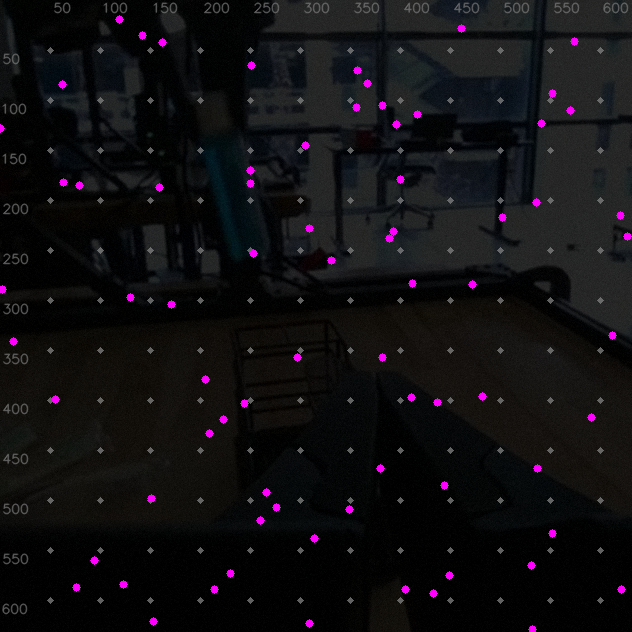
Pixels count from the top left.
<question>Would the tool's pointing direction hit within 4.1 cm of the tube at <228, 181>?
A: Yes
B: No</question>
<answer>B</answer>
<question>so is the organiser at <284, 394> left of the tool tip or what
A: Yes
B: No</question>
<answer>A</answer>
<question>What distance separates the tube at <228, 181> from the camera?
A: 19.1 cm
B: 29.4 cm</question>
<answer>B</answer>
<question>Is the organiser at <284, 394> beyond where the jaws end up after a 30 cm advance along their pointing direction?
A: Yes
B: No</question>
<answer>A</answer>
